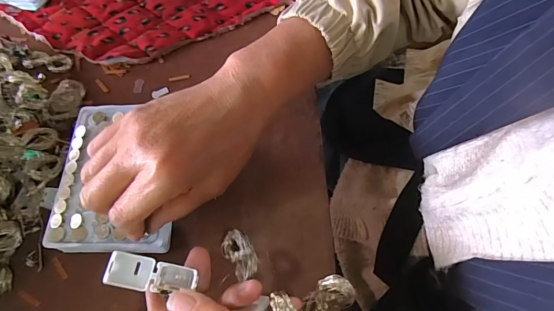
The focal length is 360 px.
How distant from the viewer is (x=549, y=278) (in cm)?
18.5

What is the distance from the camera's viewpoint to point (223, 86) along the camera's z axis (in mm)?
259

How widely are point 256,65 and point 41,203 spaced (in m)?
0.229

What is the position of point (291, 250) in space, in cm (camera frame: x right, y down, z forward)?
(1.2, 7.9, 30.4)

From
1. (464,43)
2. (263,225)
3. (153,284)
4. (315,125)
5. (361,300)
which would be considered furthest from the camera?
(361,300)

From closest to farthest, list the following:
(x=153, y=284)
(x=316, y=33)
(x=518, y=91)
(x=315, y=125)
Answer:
(x=518, y=91), (x=153, y=284), (x=316, y=33), (x=315, y=125)

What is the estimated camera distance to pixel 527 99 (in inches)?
7.59

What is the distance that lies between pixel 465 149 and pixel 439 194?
42 mm

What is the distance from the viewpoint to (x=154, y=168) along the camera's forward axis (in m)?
0.218

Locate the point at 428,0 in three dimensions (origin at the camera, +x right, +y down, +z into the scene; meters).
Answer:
(0.135, -0.137, 0.320)

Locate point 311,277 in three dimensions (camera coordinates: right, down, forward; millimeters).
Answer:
(28, 98, 293)

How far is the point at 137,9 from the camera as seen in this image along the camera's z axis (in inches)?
16.55

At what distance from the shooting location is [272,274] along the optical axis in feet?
0.966

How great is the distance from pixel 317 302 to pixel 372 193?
18.5 centimetres

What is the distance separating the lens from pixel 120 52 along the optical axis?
0.384 m

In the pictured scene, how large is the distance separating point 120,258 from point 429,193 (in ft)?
0.737

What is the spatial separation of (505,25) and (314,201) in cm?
19.0

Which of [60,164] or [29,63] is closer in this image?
[60,164]

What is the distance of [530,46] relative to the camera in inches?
7.38

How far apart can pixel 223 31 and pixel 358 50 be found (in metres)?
0.175

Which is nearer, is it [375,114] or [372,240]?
[372,240]

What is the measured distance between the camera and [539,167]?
0.205m

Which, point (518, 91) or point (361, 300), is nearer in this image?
point (518, 91)
